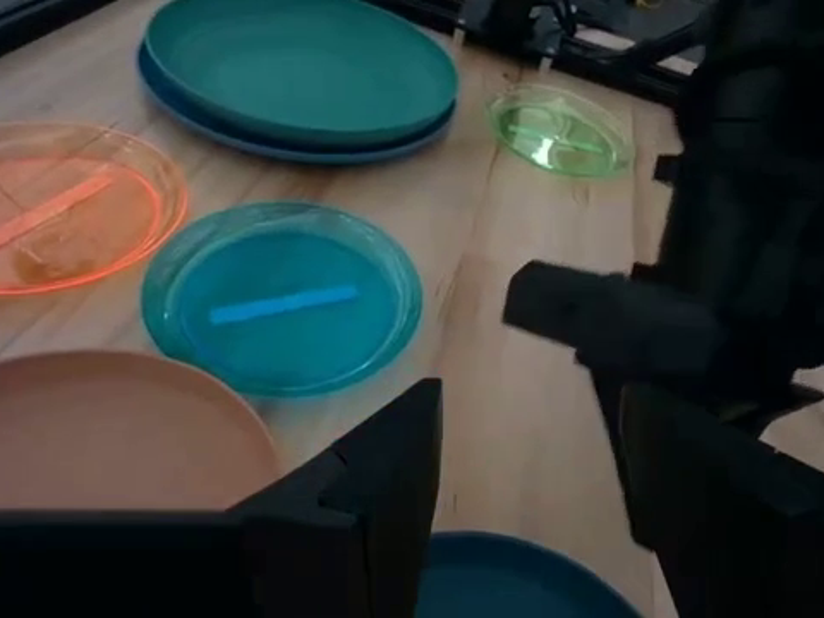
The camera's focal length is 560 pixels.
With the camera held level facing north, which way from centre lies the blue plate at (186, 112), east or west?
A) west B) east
A)
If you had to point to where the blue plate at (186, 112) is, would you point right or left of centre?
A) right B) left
B)
